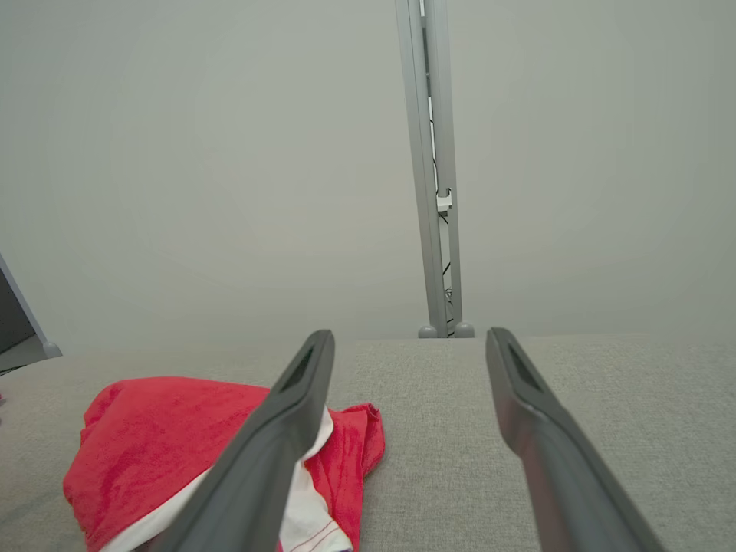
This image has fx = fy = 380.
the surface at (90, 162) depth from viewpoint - 769 millimetres.
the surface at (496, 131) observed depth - 597 millimetres.
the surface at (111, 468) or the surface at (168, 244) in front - The surface at (111, 468).
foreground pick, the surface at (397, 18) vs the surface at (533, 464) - The surface at (533, 464).
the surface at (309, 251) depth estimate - 744 millimetres.
